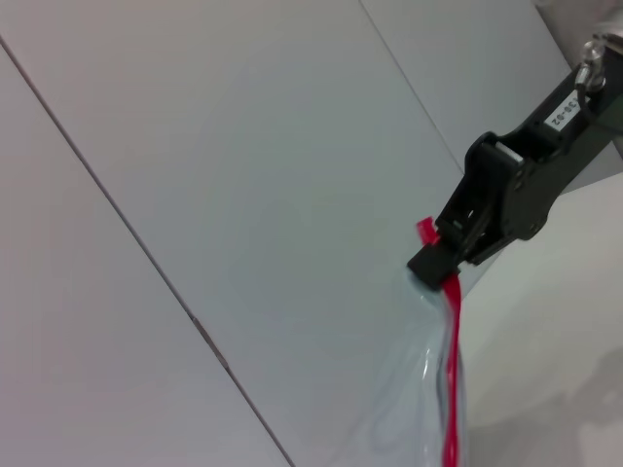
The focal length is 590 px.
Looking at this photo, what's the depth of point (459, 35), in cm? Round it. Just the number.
76
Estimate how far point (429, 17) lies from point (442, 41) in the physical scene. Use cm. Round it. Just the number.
3
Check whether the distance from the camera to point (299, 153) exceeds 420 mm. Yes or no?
Yes.
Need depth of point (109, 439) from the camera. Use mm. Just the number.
366
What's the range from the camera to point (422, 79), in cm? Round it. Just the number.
68
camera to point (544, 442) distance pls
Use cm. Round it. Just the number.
45
